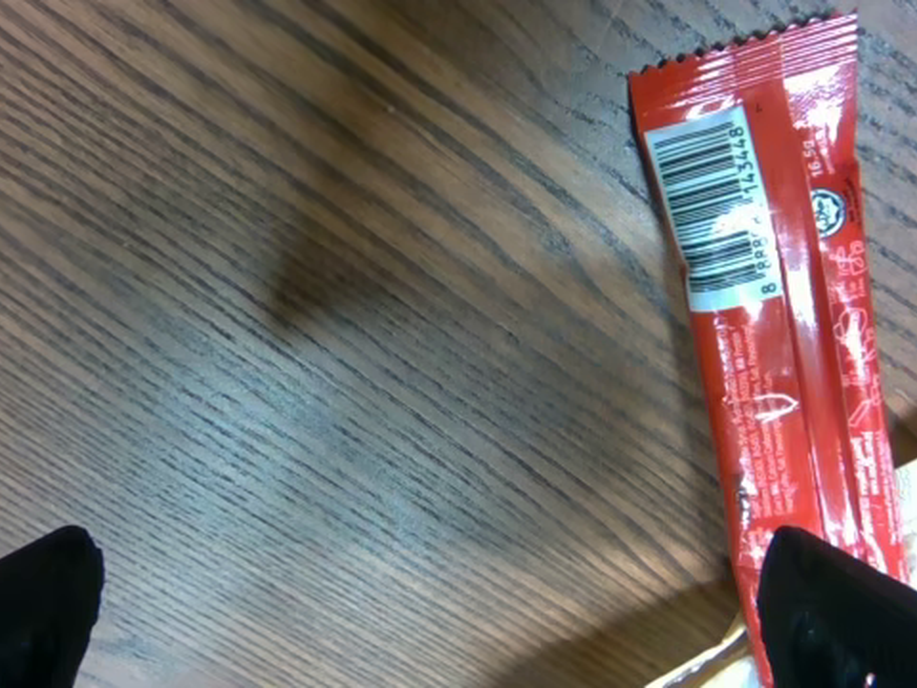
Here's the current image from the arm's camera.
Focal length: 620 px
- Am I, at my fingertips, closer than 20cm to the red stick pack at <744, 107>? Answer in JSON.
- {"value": true}
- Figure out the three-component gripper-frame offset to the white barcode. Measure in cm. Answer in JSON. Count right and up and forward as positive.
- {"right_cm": 5.1, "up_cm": 4.6, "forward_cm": 3.4}
